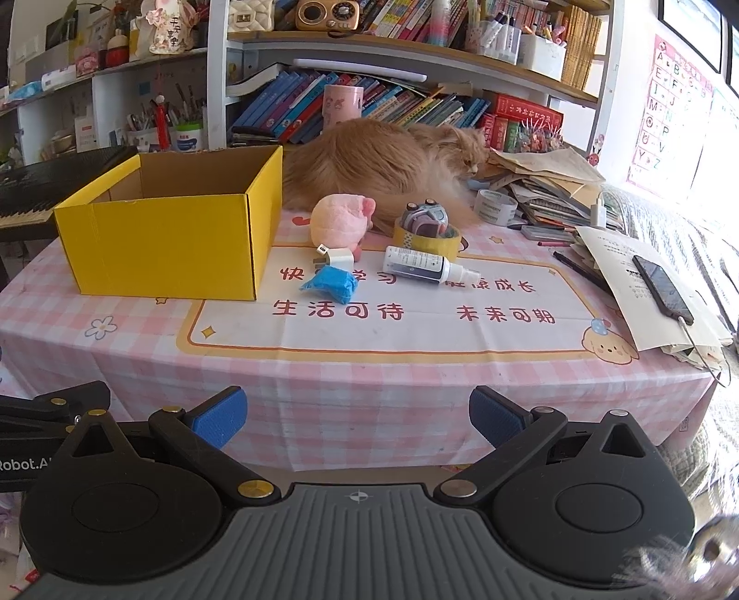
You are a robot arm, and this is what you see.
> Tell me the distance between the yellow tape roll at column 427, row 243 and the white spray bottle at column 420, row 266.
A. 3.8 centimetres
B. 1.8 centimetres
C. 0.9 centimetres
A. 3.8 centimetres
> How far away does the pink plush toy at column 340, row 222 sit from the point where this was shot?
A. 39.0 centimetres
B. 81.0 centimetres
A. 39.0 centimetres
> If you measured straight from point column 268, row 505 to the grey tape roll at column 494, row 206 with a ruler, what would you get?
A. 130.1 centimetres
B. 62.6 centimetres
B. 62.6 centimetres
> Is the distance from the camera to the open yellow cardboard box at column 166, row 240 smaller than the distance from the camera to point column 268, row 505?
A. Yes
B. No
B. No
